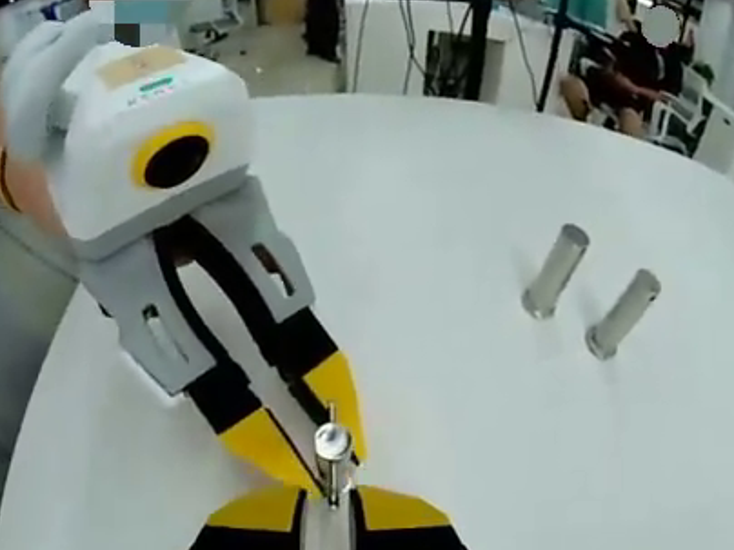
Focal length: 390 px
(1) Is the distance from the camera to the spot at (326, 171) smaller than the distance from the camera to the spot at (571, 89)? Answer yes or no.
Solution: yes
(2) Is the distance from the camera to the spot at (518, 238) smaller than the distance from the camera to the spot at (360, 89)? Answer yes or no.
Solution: yes
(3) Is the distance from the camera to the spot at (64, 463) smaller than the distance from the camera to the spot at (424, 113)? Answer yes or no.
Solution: yes
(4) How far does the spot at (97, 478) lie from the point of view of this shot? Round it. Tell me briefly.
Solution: Close to 14 cm.
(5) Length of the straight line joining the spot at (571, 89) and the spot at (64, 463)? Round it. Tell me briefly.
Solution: Roughly 240 cm.
